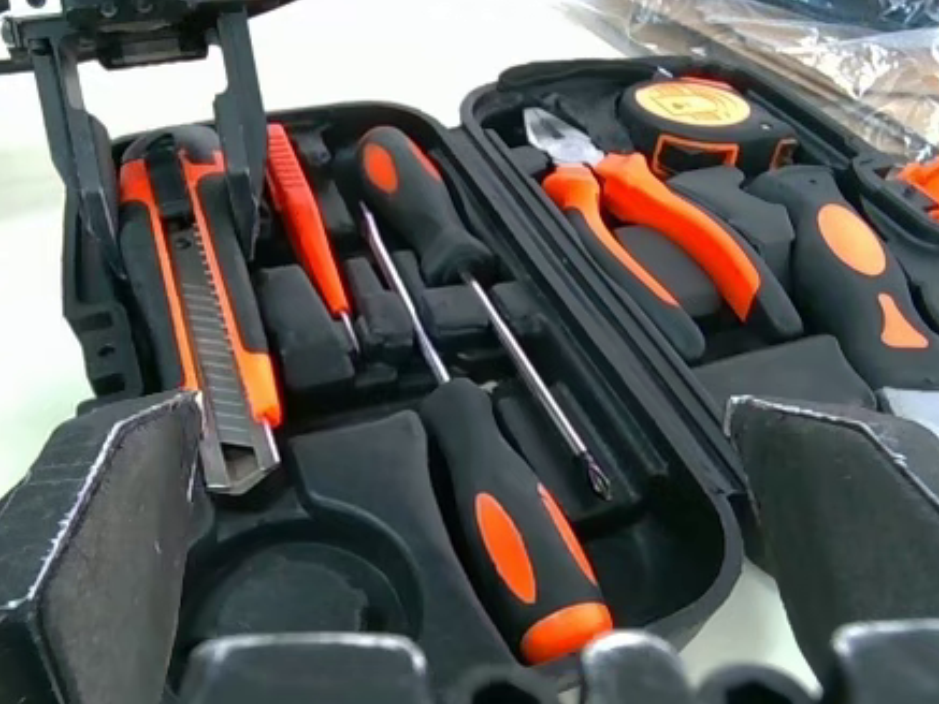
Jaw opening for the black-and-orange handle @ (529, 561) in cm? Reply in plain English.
Maybe 2.4 cm.
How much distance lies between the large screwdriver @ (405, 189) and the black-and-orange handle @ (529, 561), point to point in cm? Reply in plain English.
Straight line: 15.4 cm.
